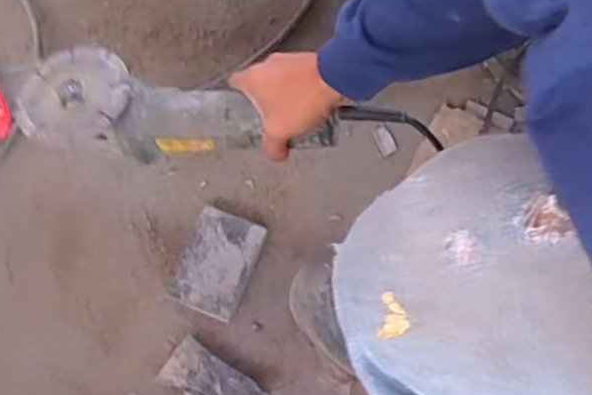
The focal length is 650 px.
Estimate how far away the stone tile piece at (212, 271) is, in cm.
74.4
